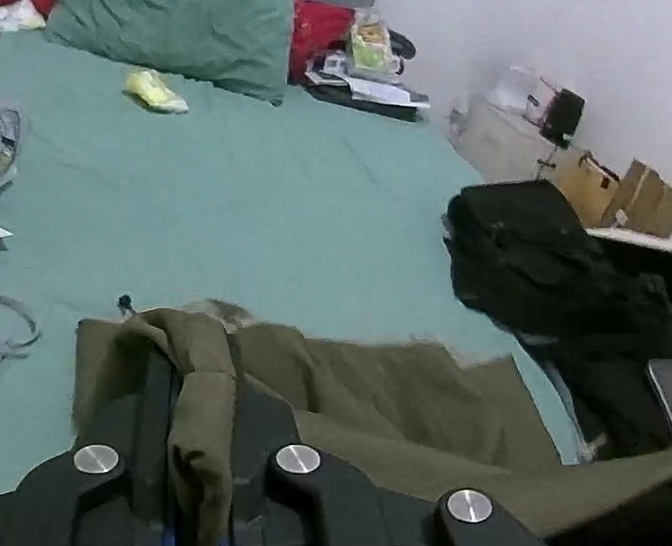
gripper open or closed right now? looks closed on the fabric
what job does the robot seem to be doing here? It looks like it's handling or folding an olive-green piece of clothing on a bed.
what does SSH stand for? Secure Shell
Give me the depth of the point at (595, 81). 2.43 meters or so.
How far away from the viewer does the bed at (180, 192) sit? I'd say 0.78 meters.
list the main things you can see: bed sheet, pillow, olive cloth, dark clothes, cardboard boxes, yellow packet, papers
